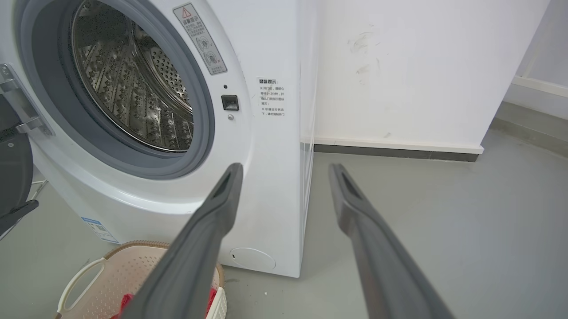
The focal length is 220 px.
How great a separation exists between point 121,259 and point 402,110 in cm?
101.0

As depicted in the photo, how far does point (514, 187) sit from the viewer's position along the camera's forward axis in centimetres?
77.5

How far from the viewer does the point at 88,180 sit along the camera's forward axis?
0.47 meters

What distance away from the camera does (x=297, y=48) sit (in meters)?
0.23

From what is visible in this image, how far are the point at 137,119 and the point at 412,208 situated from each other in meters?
0.93

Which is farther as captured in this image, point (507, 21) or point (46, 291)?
point (507, 21)

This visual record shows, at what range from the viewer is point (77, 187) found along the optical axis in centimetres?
48.9

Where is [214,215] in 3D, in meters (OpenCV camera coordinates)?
(-0.025, 0.022, 0.079)

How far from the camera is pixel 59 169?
0.46m

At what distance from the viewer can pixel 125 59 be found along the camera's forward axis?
2.148 feet

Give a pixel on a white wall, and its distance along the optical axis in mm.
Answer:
[399,66], 759 mm

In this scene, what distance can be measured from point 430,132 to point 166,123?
3.251 ft

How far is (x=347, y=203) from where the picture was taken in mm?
86

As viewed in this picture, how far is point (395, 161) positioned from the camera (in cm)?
95.5

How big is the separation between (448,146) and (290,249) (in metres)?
0.82

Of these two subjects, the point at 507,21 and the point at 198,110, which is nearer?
the point at 198,110

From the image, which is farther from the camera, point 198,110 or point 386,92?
point 386,92

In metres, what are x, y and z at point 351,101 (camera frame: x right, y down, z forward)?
(0.271, -0.220, 0.865)
